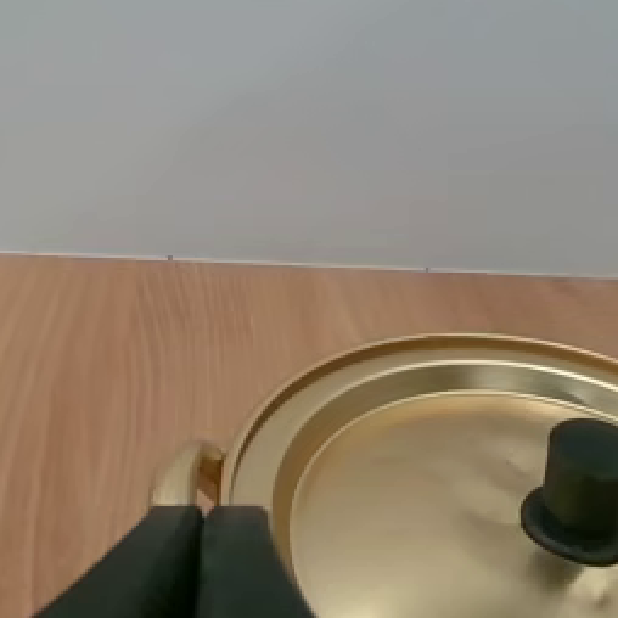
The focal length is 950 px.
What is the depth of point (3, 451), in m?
0.347
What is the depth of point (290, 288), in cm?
47.3
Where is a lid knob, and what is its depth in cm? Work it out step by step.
Position in the image: (575, 517)
Edges: (566, 555), (616, 426)
Size in the image = √((616 − 566)² + (555 − 426)²) = 138 px
Real size ≈ 3.1 cm
Distance from the camera = focal length × real size / size in the image = 950 × 3.1 / 138 = 21.3 cm
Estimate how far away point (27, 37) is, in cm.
43.5
